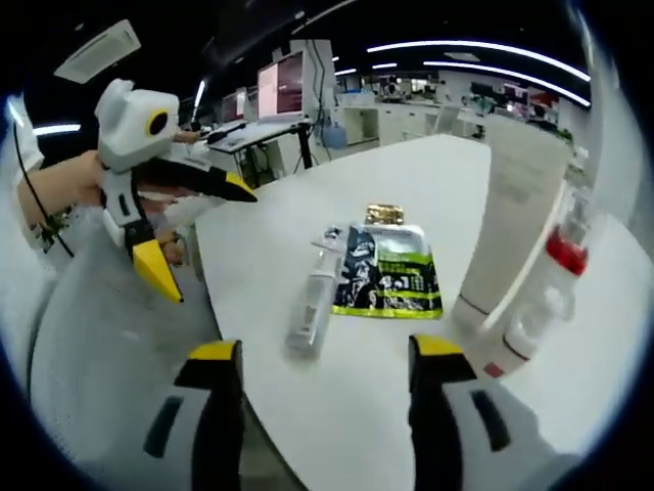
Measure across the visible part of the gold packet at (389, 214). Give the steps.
Real span ≈ 6.1 cm
Edges: (367, 213), (403, 215)
Span in pixels = √((403 - 367)² + (215 - 213)²) = 36 px
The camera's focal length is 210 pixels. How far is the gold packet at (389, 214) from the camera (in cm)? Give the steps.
Distance from the camera = focal length · real span / span in pixels = 210 · 6.1 / 36 = 35.6 cm
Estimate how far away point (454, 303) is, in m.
0.195
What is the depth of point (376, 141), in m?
3.455
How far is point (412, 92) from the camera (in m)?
3.918
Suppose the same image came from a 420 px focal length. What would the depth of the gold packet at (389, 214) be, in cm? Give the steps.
Distance from the camera = focal length · real span / span in pixels = 420 · 6.1 / 36 = 71.2 cm
